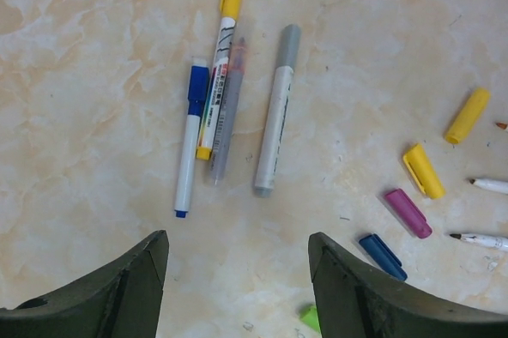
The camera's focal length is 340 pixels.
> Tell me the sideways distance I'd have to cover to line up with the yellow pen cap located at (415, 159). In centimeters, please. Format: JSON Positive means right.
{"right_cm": 12.5}
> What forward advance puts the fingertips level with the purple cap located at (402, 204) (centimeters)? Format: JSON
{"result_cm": 6.9}
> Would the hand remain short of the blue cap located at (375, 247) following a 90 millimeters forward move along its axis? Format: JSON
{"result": false}
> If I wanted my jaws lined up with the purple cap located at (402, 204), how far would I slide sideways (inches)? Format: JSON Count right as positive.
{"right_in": 4.5}
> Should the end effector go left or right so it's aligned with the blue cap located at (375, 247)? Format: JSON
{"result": "right"}
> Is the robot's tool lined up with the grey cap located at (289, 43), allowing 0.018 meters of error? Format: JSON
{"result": false}
